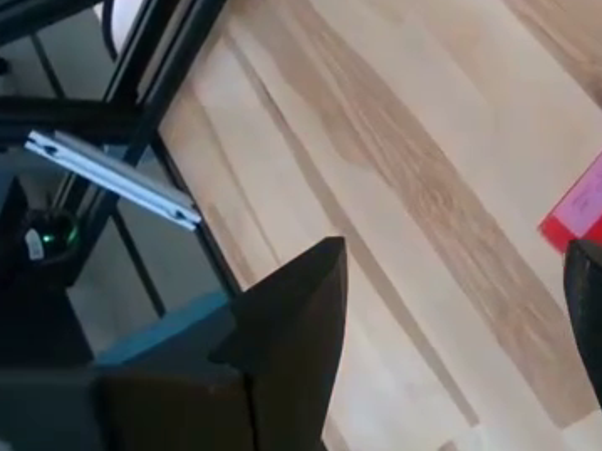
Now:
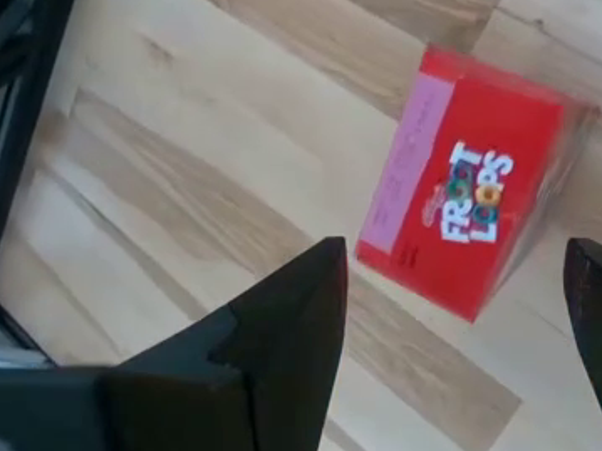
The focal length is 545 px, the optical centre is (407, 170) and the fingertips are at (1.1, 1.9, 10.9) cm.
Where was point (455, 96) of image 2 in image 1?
out of view
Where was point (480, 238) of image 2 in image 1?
out of view
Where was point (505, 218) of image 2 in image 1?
out of view
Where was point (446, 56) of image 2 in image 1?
out of view
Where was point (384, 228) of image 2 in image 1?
[581, 213]
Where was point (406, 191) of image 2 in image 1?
out of view
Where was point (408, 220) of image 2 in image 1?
out of view
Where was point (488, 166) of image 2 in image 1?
out of view
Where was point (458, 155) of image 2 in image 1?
out of view
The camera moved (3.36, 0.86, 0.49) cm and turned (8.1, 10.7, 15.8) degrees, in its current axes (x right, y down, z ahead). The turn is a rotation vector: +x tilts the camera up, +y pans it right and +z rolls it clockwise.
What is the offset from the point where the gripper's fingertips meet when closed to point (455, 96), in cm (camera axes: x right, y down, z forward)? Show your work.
In image 1: out of view, so can't triangulate
Depth ≈ 15.5 cm
Right of the camera = (x − centre x) × depth ÷ focal length = (455 − 407) × 15.5 ÷ 545 = 1.4 cm
Down from the camera = (y − centre y) × depth ÷ focal length = (96 − 170) × 15.5 ÷ 545 = -2.1 cm
From the fingertips = (right, down, depth) − fingertips = (1.4, -2.1, 15.5) − (1.1, 1.9, 10.9) = (0.3, -4.0, 4.6) cm
Between the fingers? no
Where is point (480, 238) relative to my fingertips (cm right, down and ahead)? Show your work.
In image 1: out of view, so can't triangulate
Depth ≈ 15.6 cm
Right of the camera = (x − centre x) × depth ÷ focal length = (480 − 407) × 15.6 ÷ 545 = 2.1 cm
Down from the camera = (y − centre y) × depth ÷ focal length = (238 − 170) × 15.6 ÷ 545 = 1.9 cm
From the fingertips = (right, down, depth) − fingertips = (2.1, 1.9, 15.6) − (1.1, 1.9, 10.9) = (1.0, 0.0, 4.7) cm
Between the fingers? no
